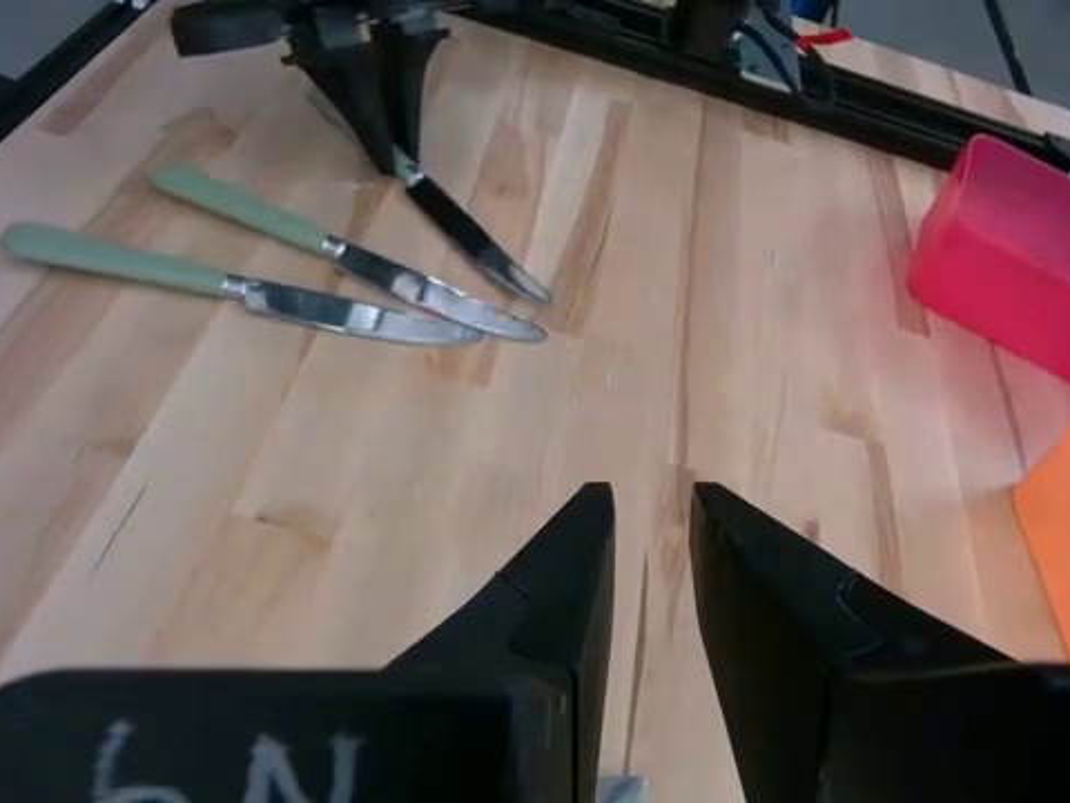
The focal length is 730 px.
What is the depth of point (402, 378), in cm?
35.2
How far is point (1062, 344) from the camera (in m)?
0.463
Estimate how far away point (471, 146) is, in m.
0.465
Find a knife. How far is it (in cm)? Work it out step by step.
Location: (45, 244)
Edge pixels: (3, 234), (467, 343)
Apparent span = sqrt((467 - 3)**2 + (343 - 234)**2) = 477 px
True span ~ 21.9 cm
Distance = focal length * true span / apparent span = 730 * 21.9 / 477 = 33.5 cm
